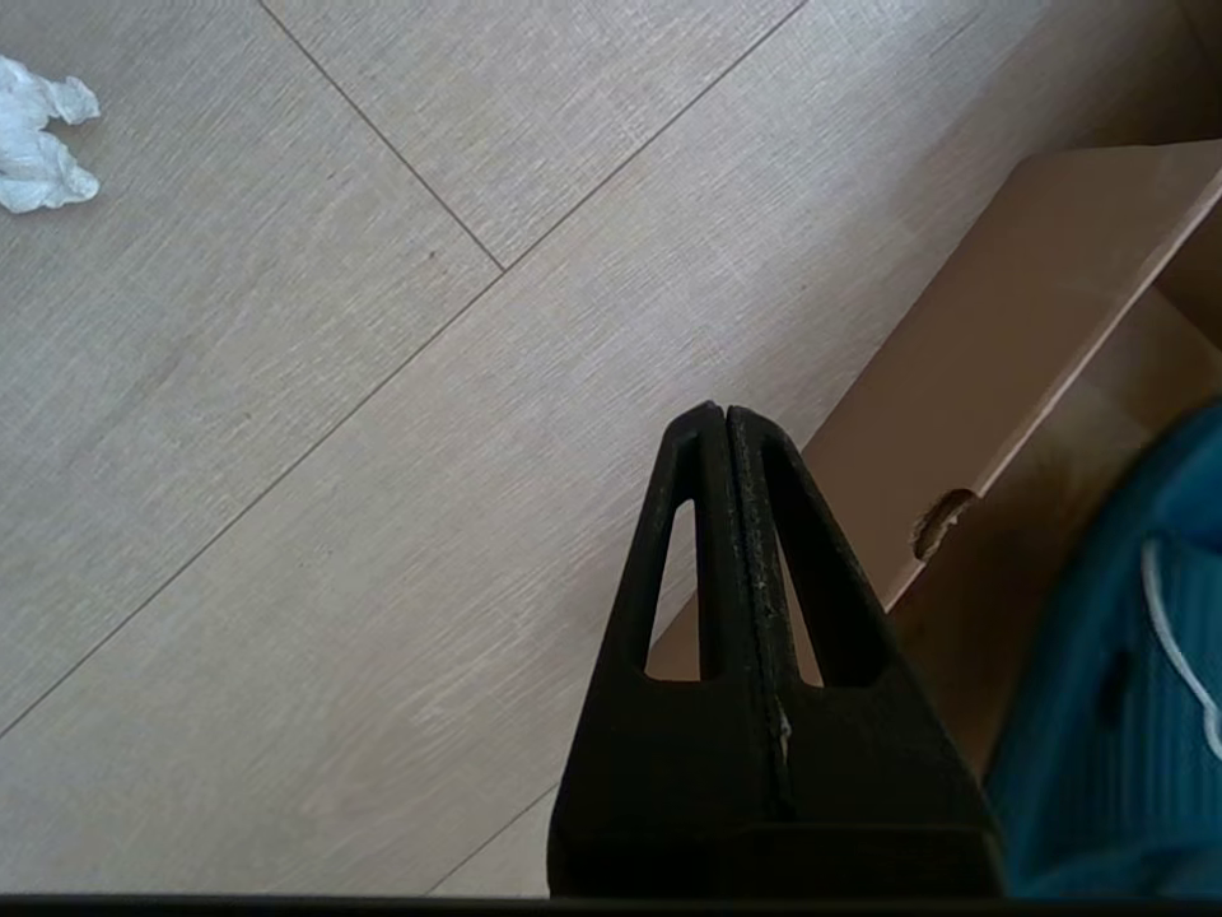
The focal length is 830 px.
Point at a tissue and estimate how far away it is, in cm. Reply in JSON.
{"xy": [4, 106], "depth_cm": 31.1}
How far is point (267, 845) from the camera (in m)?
0.45
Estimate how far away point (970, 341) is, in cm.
34.1
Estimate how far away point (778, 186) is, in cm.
37.9
